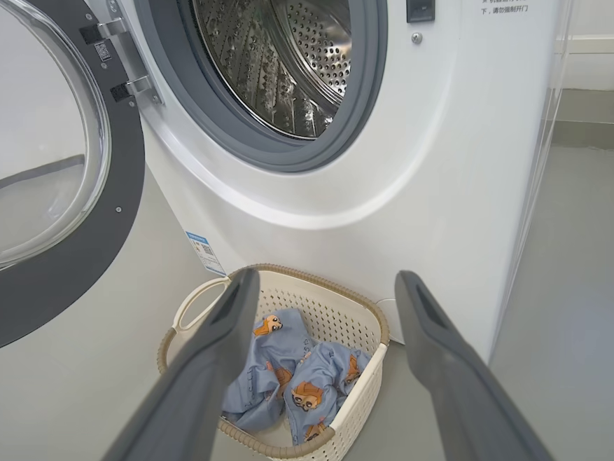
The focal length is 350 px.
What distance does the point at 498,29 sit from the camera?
0.214 metres

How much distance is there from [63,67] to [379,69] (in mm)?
384

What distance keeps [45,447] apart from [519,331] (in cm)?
74.3

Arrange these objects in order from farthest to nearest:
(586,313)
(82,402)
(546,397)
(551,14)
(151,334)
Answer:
(151,334), (82,402), (586,313), (546,397), (551,14)

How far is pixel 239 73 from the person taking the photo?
1.739 feet

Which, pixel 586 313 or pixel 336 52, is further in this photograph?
pixel 336 52

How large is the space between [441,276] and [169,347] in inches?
14.13

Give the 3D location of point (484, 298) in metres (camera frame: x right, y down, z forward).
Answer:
(0.190, 0.073, 0.365)

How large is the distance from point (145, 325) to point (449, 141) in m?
0.653

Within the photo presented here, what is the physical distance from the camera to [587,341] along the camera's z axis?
471mm

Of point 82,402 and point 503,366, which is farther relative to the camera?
point 82,402

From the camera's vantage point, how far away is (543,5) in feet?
0.638

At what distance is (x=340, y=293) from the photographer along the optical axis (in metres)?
0.484

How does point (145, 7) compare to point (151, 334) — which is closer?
point (145, 7)

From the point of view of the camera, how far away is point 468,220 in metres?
0.316

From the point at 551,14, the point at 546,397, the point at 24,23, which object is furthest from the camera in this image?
the point at 546,397

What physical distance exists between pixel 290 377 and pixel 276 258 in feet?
0.599

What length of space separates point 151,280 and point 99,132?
426 mm

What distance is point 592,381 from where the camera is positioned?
0.429 meters

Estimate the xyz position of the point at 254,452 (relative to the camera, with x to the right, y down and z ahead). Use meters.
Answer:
(-0.069, 0.293, 0.457)

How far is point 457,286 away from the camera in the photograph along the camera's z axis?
376 millimetres

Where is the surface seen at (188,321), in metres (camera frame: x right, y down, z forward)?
(-0.174, 0.133, 0.513)

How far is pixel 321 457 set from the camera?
1.143 feet
